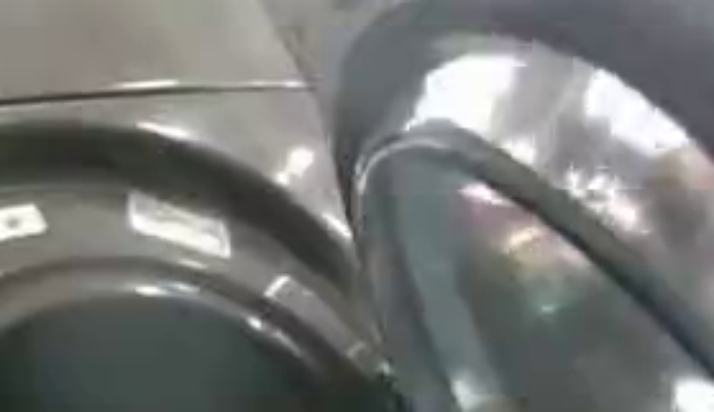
From the camera, how far is the spot at column 147, row 272?
Answer:
Approx. 42.2 cm.
what depth is the spot at column 147, row 95 at
Answer:
Approx. 49.4 cm.
Could you check which is nearer to the camera, the spot at column 157, row 157 or the spot at column 34, row 147?
Answer:
The spot at column 34, row 147.
Estimate how far from the lens the spot at column 264, row 139 is.
Answer:
Approx. 56.4 cm.
Distance of the spot at column 170, row 216 from the lens?
Answer:
Approx. 45.7 cm.
